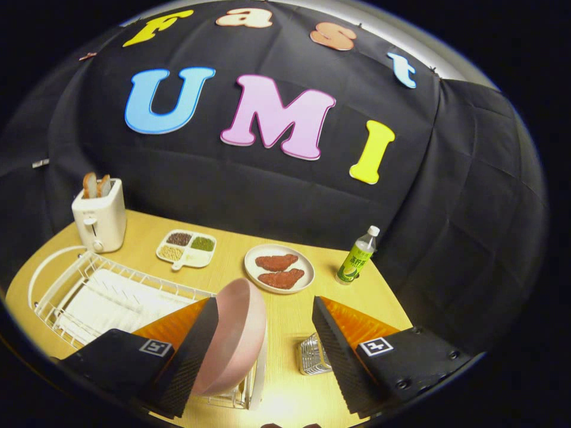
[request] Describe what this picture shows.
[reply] A fisheye view past two gripper fingers shows a pink bowl, a dish rack, a toaster with bread, a divided dish, a plate with two brown meat-like pieces and a green bottle on a light wooden table, with colourful letters on a black cloth behind.
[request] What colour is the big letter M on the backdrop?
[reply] The big letter M is pinkish purple.
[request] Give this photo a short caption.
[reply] Gripper at a kitchen-style table
[request] Can you tell how much farther the camera is from the spot at pixel (113, 153) than from the worktop at (300, 333)?
[reply] approximately 4.2 inches
[request] How far is the dish rack at (122, 294) located from the spot at pixel (113, 153)?
[reply] approximately 21.4 inches
